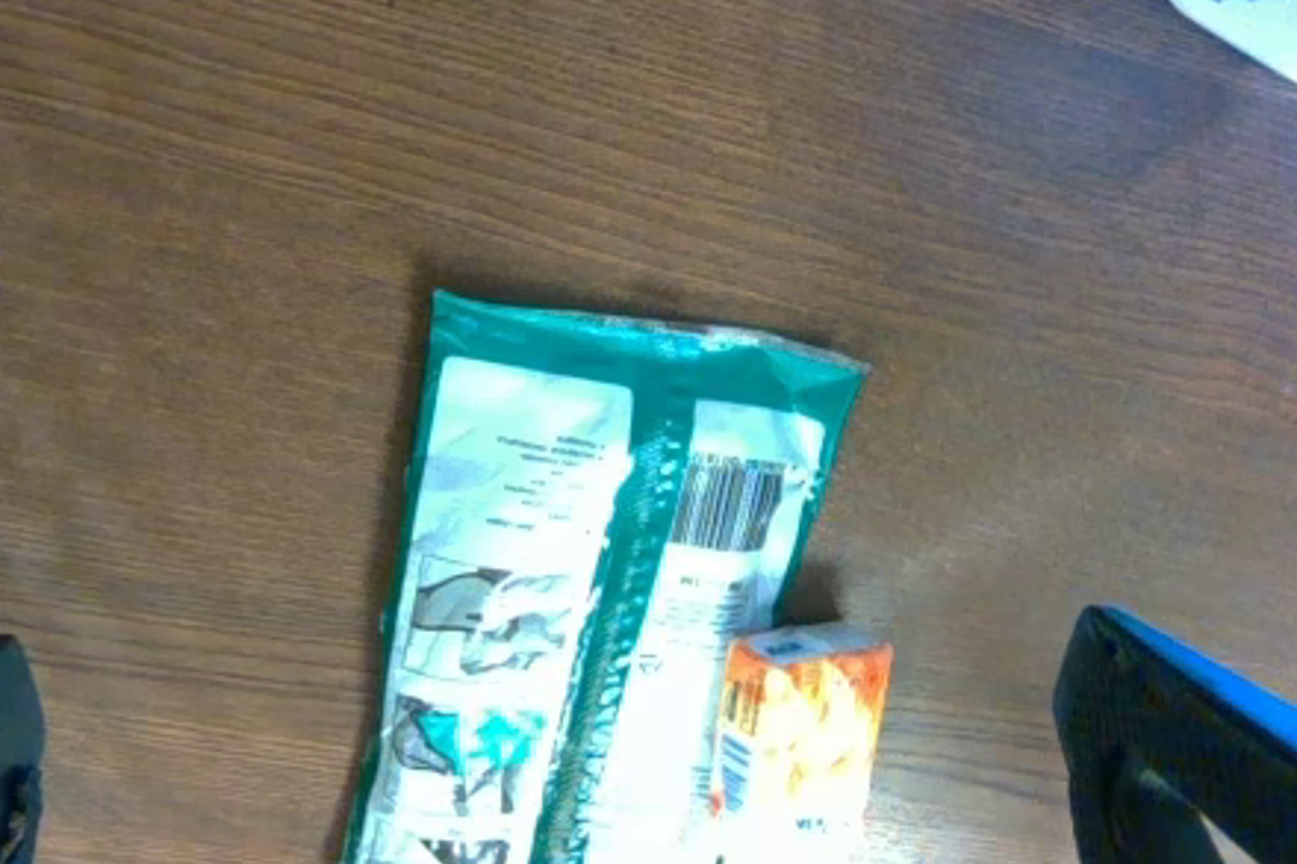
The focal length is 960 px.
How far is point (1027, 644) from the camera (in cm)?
34.9
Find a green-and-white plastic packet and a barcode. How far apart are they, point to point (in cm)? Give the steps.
Green-and-white plastic packet: at (626, 437), depth ≈ 29.6 cm
Barcode: at (732, 488), depth ≈ 30.7 cm
Difference across the image ≈ 3.9 cm
Depth difference = 30.7 − 29.6 = 1.1 cm
Straight-line distance = √(difference across the image² + depth difference²) = √(3.9² + 1.1²) = 4.1 cm
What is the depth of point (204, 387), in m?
0.296
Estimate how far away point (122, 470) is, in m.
0.297
